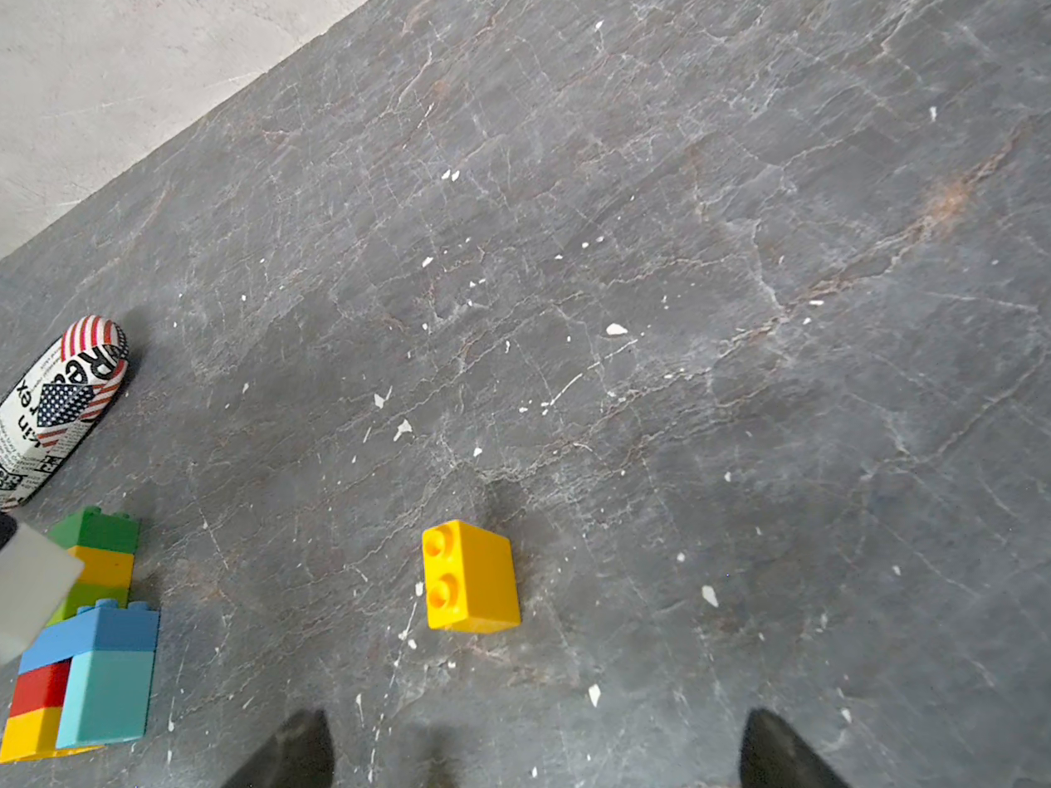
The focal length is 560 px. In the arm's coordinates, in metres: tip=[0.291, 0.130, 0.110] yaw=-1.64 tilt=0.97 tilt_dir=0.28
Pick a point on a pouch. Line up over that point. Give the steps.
Pouch: at (46, 408)
Going straight down, the gripper lands at: (684, 715)
Error right in the picture ≈ -0.402 m
Error up in the picture ≈ 0.163 m
Picture right, in the arm's axes = (cos(yaw), sin(yaw)) = (cos(-1.64), sin(-1.64)) = (-0.069, -0.998)
Picture up, in the arm's axes = (-sin(yaw), cos(yaw)) = (0.998, -0.069)
Move = error right × picture right + error up × picture up = -0.402 × (-0.069, -0.998) + 0.163 × (0.998, -0.069) = (0.190, 0.390) m
New position = tip + move = (0.291, 0.130) + (0.190, 0.390) = (0.481, 0.520) m
Distance to move = √(0.190² + 0.390²) = 0.434 m
Lined up to begin with (within 0.02 m)? 0.434 ≥ 0.02, so no
